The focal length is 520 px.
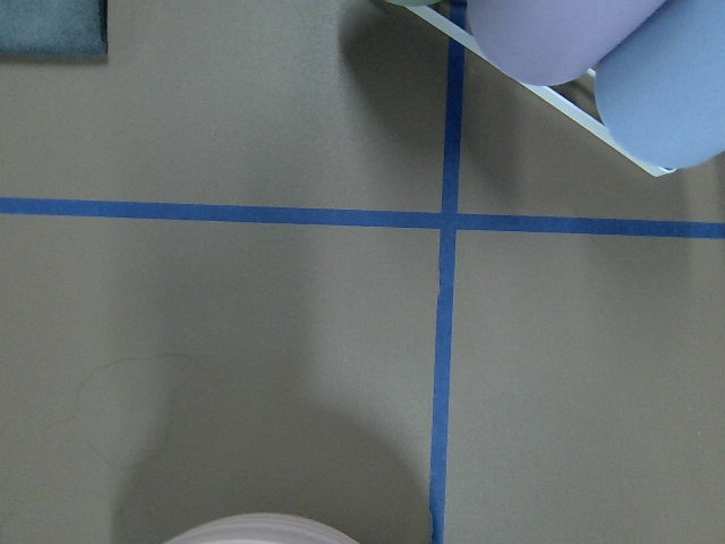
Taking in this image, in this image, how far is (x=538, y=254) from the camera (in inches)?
12.78

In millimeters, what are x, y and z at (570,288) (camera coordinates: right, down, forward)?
(128, 11, 325)

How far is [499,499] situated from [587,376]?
9.5cm

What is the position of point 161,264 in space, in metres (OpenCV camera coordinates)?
(-0.126, -0.004, 0.326)

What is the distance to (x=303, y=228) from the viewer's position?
1.066 ft

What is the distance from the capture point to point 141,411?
32.8 centimetres

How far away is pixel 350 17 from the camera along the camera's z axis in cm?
32.2

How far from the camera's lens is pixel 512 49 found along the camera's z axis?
0.248 m

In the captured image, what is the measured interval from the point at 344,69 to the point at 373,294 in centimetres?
13.9

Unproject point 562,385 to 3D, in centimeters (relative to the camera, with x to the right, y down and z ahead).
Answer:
(12.4, 7.2, 32.6)

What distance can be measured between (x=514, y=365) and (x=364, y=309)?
0.328 ft

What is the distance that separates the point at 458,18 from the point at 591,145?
113 millimetres

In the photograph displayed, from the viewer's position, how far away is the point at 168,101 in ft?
1.061

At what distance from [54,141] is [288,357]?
0.648ft

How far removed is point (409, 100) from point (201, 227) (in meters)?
0.151

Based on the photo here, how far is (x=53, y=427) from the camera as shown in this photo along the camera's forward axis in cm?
32.8

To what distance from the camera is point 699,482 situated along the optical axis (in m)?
0.328

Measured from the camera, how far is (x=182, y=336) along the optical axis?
0.327 metres
